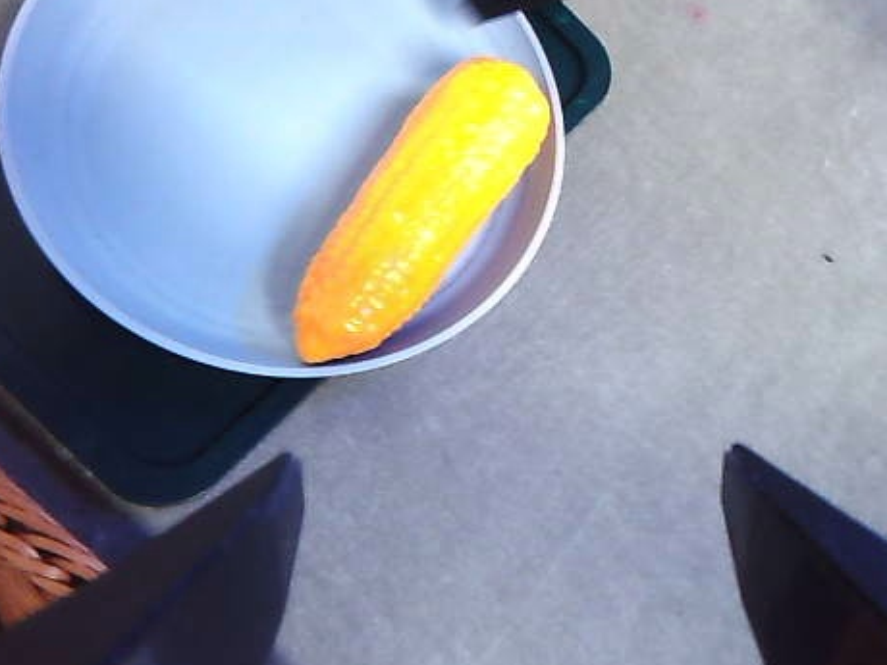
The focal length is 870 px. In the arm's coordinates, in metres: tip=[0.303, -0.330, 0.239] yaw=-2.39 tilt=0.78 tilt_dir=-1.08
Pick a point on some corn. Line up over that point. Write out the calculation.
Corn: at (423, 207)
Where the gripper would land: (373, 567)
Offset right in the image ~ 0.005 m
Offset up in the image ~ 0.118 m
Image right, in the arm's axes = (cos(yaw), sin(yaw)) = (cos(-2.39), sin(-2.39)) = (-0.731, -0.683)
Image up, in the arm's axes = (-sin(yaw), cos(yaw)) = (0.683, -0.731)
Move = offset right * image right + offset up * image up = 0.005 * (-0.731, -0.683) + 0.118 * (0.683, -0.731) = (0.077, -0.090) m
Target = tip + move = (0.303, -0.330) + (0.077, -0.090) = (0.380, -0.420) m
Length of the move = sqrt(0.077**2 + (-0.090)**2) = 0.118 m
Lined up before moving (within 0.02 m)? 0.118 >= 0.02, so no
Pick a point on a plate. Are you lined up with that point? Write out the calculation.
Plate: at (172, 51)
Where the gripper would land: (373, 567)
Offset right in the image ~ -0.092 m
Offset up in the image ~ 0.190 m
Image right, in the arm's axes = (cos(yaw), sin(yaw)) = (cos(-2.39), sin(-2.39)) = (-0.731, -0.683)
Image up, in the arm's axes = (-sin(yaw), cos(yaw)) = (0.683, -0.731)
Move = offset right * image right + offset up * image up = -0.092 * (-0.731, -0.683) + 0.190 * (0.683, -0.731) = (0.197, -0.076) m
Target = tip + move = (0.303, -0.330) + (0.197, -0.076) = (0.500, -0.406) m
Length of the move = sqrt(0.197**2 + (-0.076)**2) = 0.211 m
Lined up (within 0.02 m)? 0.211 >= 0.02, so no
